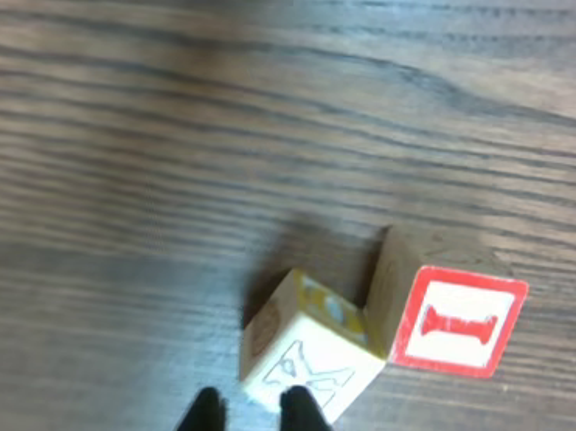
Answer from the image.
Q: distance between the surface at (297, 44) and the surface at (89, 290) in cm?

9.9

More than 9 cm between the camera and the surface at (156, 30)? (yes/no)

Yes

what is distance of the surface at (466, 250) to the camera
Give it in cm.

15.3

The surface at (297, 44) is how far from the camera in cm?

13.8

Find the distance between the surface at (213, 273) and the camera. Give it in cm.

15.8

